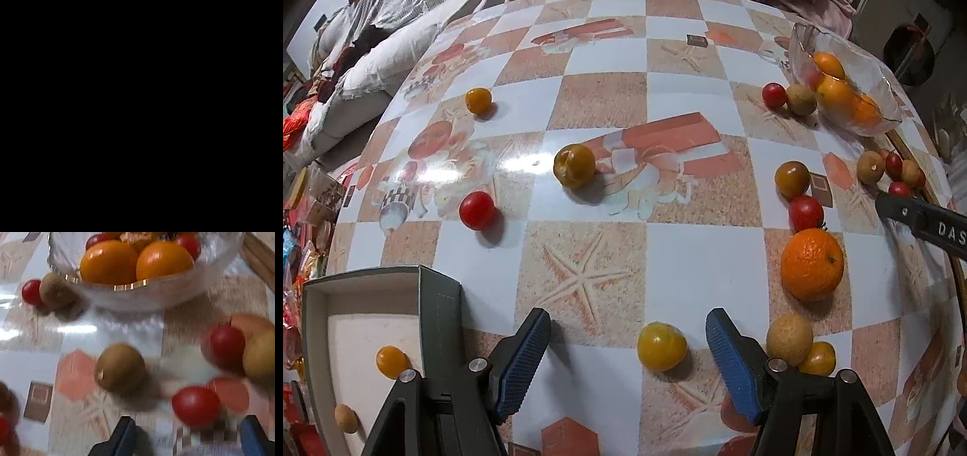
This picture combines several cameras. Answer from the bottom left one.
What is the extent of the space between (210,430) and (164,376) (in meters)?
0.039

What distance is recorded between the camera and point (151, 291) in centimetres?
11.0

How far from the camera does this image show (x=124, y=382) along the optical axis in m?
0.118

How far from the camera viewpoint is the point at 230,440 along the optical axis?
11.1 cm

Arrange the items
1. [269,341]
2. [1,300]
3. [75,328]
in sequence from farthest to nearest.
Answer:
[1,300], [75,328], [269,341]

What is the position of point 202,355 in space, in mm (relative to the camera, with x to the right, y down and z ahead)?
(37, 6, 133)

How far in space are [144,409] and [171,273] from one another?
73 mm

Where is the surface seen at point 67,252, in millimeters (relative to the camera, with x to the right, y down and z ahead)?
(-48, -60, 150)

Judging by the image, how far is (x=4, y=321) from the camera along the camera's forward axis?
178mm

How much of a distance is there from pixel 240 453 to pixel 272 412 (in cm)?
2.9

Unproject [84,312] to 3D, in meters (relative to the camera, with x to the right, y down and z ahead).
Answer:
(-0.037, -0.021, 0.162)

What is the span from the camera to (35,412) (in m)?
0.141

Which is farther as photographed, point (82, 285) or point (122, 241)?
point (122, 241)

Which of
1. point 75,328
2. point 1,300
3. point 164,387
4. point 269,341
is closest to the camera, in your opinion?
point 269,341

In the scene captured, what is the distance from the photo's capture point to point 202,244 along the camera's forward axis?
15.6 centimetres

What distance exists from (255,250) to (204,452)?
135 millimetres

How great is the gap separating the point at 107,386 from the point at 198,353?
54mm

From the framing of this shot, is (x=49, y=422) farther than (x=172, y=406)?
Yes

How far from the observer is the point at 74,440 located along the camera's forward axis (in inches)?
5.10

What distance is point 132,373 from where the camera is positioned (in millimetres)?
118

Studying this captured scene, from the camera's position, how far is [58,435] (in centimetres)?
13.3

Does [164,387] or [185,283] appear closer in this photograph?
[185,283]

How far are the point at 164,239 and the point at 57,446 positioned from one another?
0.145m
